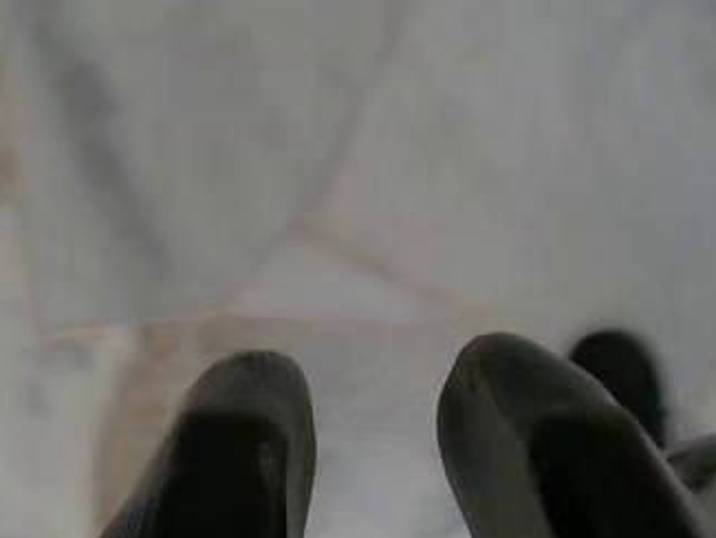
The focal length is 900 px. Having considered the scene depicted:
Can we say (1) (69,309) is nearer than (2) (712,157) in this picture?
No

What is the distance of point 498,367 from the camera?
0.092m

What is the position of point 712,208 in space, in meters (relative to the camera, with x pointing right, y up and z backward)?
(0.252, 0.042, -0.655)

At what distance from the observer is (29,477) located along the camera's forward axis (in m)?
0.765

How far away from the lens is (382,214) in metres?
0.695

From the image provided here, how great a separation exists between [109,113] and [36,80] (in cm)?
8.3

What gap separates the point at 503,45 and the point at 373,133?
11.6 centimetres

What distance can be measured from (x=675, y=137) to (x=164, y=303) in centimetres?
41.2

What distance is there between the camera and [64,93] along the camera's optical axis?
767 mm

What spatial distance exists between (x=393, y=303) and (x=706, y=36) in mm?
295

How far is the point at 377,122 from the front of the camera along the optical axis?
0.699 m

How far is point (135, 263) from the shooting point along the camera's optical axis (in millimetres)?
737

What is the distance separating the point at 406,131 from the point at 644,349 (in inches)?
9.44

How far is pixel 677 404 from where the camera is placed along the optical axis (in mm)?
655

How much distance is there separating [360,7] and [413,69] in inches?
2.58

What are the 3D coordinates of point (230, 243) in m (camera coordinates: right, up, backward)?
(-0.104, 0.020, -0.717)

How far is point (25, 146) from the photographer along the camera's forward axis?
778mm

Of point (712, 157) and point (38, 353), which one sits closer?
point (712, 157)

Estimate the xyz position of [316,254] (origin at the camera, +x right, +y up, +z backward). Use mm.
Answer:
(-34, 10, -703)

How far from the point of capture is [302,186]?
70.8cm
